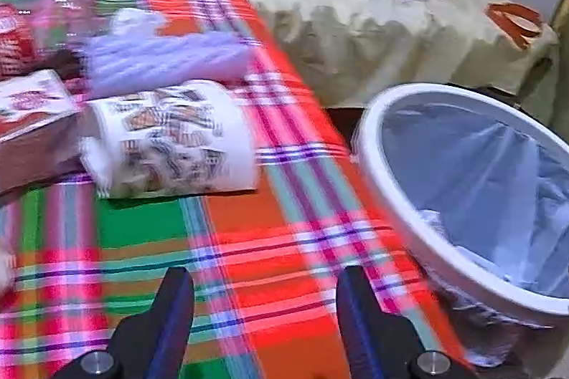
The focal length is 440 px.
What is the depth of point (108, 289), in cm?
17.2
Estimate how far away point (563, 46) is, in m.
0.936
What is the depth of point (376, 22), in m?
0.720
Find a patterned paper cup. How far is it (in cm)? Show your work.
Location: (173, 141)
Opposite edges: (79, 144), (254, 134)
Size in the image = sqrt((254 - 79)**2 + (144 - 134)**2) = 175 px
Actual size ~ 9.1 cm
Depth = focal length * actual size / size in the image = 440 * 9.1 / 175 = 22.9 cm
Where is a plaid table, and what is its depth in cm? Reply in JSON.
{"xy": [54, 317], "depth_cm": 15.6}
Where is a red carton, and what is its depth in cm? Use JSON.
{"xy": [4, 134], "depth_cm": 18.1}
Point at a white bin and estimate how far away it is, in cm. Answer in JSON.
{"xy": [442, 259], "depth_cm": 21.6}
